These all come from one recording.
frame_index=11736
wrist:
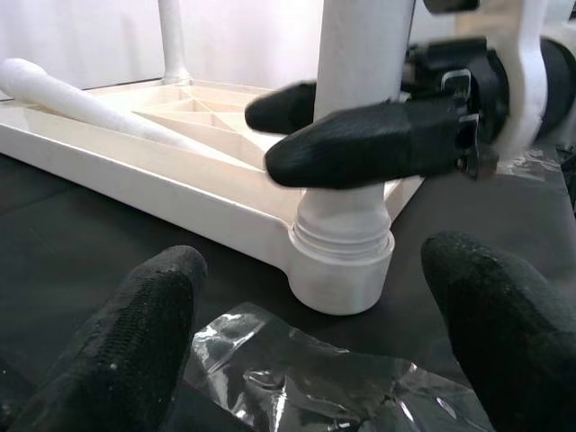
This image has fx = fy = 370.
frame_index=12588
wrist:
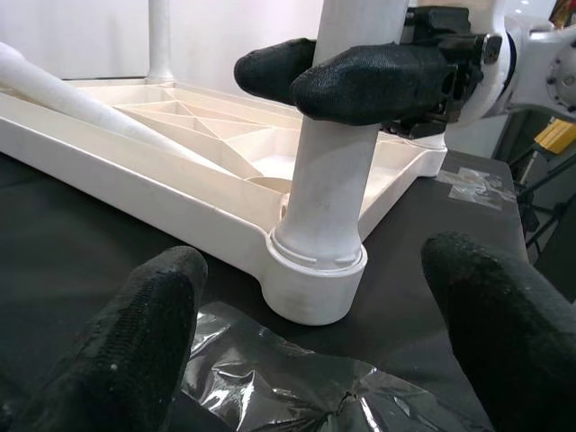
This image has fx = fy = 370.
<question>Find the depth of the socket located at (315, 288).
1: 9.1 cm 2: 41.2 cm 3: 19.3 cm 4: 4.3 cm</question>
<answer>3</answer>
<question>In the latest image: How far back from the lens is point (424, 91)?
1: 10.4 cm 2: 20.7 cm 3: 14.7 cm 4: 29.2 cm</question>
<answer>3</answer>
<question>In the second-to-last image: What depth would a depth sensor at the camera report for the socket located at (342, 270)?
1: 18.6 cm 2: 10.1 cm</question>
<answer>1</answer>
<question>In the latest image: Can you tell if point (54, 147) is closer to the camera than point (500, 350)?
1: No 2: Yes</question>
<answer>1</answer>
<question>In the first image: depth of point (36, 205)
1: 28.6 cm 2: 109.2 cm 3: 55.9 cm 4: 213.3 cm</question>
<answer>1</answer>
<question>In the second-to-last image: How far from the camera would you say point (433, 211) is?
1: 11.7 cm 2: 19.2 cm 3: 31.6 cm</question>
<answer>3</answer>
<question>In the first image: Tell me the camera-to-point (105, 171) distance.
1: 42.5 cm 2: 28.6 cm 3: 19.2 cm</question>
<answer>2</answer>
